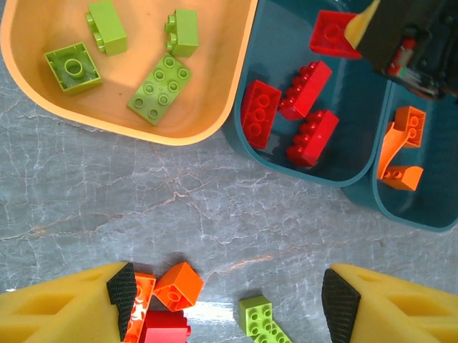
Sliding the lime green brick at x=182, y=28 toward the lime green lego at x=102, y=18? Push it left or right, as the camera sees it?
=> left
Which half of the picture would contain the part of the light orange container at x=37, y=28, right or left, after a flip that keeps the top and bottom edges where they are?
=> right
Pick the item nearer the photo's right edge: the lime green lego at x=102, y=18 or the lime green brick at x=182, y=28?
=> the lime green brick
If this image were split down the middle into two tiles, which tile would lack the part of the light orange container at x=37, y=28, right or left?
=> right
